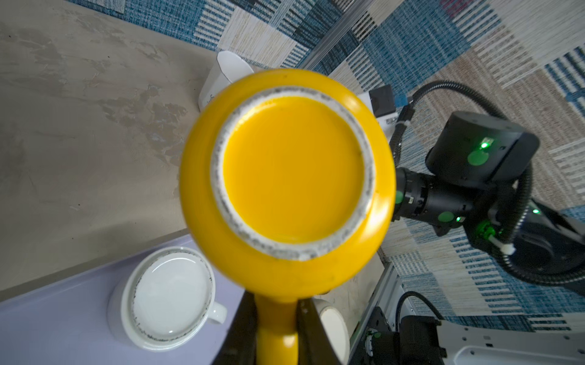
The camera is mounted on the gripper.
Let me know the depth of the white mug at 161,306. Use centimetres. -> about 18.2 cm
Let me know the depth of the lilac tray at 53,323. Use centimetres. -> about 18.9 cm
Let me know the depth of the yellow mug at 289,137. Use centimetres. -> about 5.9 cm
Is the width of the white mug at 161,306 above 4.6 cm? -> yes
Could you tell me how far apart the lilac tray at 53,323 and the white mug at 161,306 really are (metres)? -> about 0.106 m
